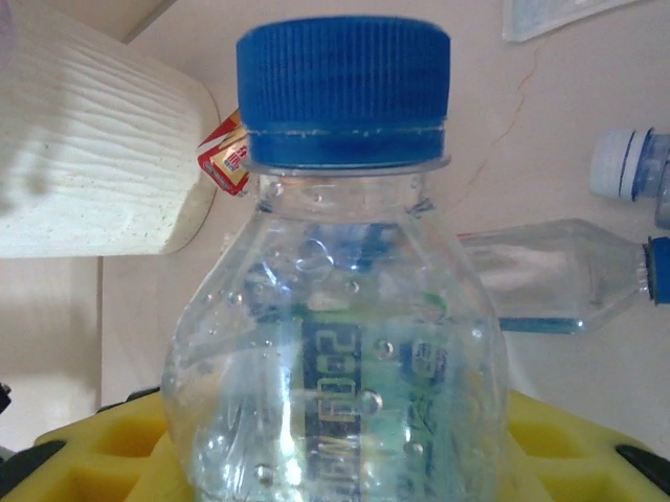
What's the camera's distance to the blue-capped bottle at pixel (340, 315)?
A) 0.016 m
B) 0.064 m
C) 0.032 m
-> B)
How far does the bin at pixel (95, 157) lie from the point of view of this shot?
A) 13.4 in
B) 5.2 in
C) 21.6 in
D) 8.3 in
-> A)
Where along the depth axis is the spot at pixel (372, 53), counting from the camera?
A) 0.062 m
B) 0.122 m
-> A)
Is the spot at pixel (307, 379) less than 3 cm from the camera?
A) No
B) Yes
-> A)
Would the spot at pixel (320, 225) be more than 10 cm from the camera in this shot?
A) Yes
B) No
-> B)
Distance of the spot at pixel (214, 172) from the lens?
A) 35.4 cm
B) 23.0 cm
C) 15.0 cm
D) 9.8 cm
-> A)
